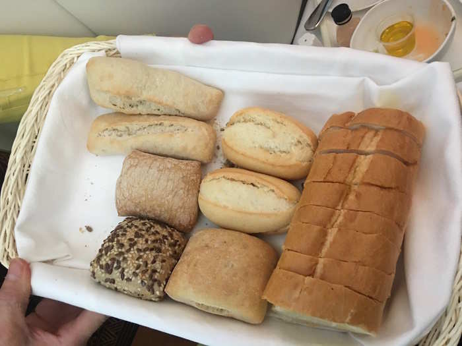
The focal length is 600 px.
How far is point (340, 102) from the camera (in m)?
0.57
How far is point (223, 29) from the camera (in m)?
0.71
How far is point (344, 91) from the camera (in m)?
0.56
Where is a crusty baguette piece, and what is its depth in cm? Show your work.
Position in the image: (148, 89)
Endpoints: (86, 75), (218, 105)
Size in the image = sqrt((218 - 86)**2 + (105 - 75)**2) = 135 px
Actual size ~ 13.2 cm
Distance from the camera = focal length * actual size / size in the image = 600 * 13.2 / 135 = 58.7 cm
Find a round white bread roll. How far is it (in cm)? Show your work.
Position in the image: (247, 201)
Endpoints: (200, 193), (294, 209)
Size in the image = sqrt((294 - 200)**2 + (209 - 193)**2) = 95 px
Actual size ~ 8.5 cm
Distance from the camera = focal length * actual size / size in the image = 600 * 8.5 / 95 = 53.7 cm
